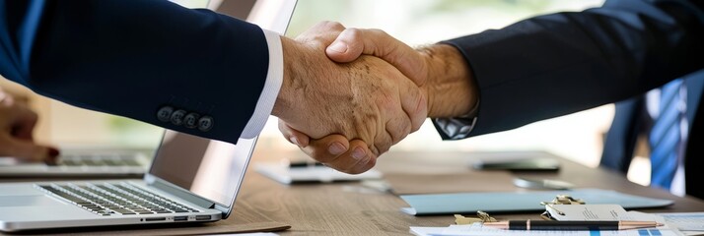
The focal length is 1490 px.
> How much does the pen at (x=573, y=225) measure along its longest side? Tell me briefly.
0.16 m.
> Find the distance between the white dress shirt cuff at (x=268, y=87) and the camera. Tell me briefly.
The depth is 1.41 m.
